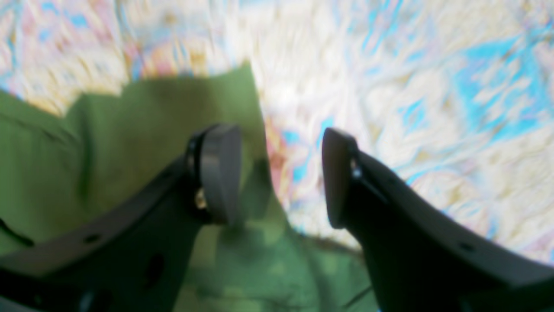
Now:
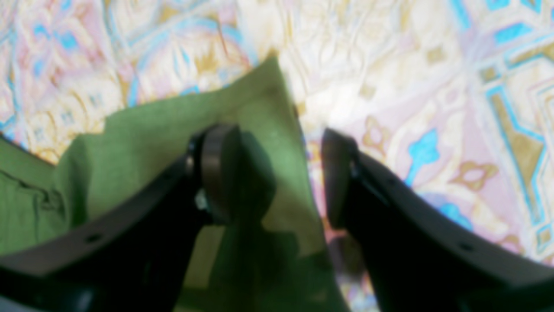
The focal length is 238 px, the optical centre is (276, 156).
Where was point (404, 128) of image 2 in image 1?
[317, 113]
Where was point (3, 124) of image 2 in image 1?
[0, 77]
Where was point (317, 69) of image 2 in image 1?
[272, 74]
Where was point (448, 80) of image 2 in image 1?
[340, 90]
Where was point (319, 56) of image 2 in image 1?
[274, 66]
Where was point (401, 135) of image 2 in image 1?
[316, 116]
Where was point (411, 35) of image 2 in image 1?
[325, 63]
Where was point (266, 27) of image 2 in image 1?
[243, 42]
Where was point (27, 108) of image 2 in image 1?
[27, 67]
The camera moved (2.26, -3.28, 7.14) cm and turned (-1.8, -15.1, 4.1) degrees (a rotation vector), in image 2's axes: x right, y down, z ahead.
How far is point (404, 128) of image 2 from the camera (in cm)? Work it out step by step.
In image 1: (317, 113)
Lens distortion: small
With the camera's turn undone = (317, 113) rotated by (1.8, 15.1, -4.1) degrees = (383, 96)
Disparity in y = 96 − 128 = -32 px
Pixels from centre = 96 − 156 = -60 px
Depth = (focal length × move down − pixels from centre × move ahead) / disparity = (238 × (-3.28) − (-60) × 7.14) / (-32) = (-780.64 − (-428.4)) / (-32) = -352.24 / (-32) = 11.0 cm
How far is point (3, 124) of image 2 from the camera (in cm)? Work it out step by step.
In image 1: (0, 77)
Lens distortion: too large to triangulate
Depth ≈ 16.8 cm
